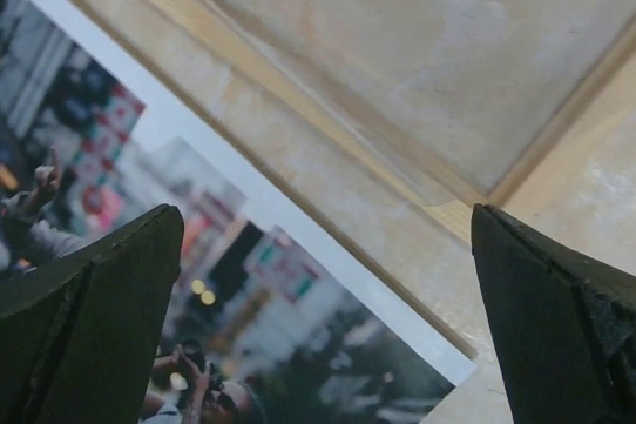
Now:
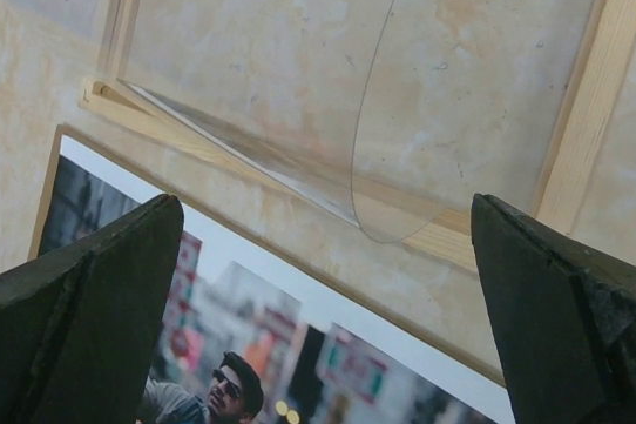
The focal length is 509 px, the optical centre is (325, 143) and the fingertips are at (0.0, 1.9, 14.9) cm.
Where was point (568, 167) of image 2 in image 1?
[560, 158]
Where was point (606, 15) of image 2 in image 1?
out of view
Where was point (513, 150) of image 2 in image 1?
[508, 122]
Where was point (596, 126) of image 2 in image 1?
[601, 132]
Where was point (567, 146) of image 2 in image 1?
[568, 138]
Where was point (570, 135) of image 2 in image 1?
[575, 130]
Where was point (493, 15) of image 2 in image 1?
out of view
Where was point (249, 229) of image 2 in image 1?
[205, 108]
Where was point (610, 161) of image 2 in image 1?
[589, 160]
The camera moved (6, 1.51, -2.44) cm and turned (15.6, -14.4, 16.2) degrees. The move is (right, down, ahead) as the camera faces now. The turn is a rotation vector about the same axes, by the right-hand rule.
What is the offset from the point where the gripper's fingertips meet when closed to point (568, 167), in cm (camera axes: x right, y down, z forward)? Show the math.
Same point in image 1: (560, 158)
Lens distortion: small
Without the rotation = (560, 158) rotated by (-15.6, 14.4, -16.2) degrees = (765, 213)
Shift in x = 765 - 568 = 197 px
Pixels from centre = 765 - 325 = 440 px
Depth = (focal length × move right - pixels from centre × move ahead) / shift = (509 × 6 - 440 × (-2.44)) / 197 = (3054 - (-1073.6)) / 197 = 4127.6 / 197 = 21.0 cm
Right of the camera = (x - centre x) × depth / focal length = (568 - 325) × 21.0 / 509 = 10.0 cm
Down from the camera = (y - centre y) × depth / focal length = (167 - 143) × 21.0 / 509 = 1.0 cm
From the fingertips = (right, down, depth) - fingertips = (10.0, 1.0, 21.0) - (0.0, 1.9, 14.9) = (10.0, -0.9, 6.1) cm
Is that point where the fingertips would close? no
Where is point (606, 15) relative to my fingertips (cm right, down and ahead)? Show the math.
Same point in image 1: out of view, so can't triangulate
Depth by eye ≈ 20.3 cm
Right of the camera = (x - centre x) × depth / focal length = (606 - 325) × 20.3 / 509 = 11.2 cm
Down from the camera = (y - centre y) × depth / focal length = (15 - 143) × 20.3 / 509 = -5.1 cm
From the fingertips = (right, down, depth) - fingertips = (11.2, -5.1, 20.3) - (0.0, 1.9, 14.9) = (11.2, -7.0, 5.4) cm
Is that point where the fingertips would close? no
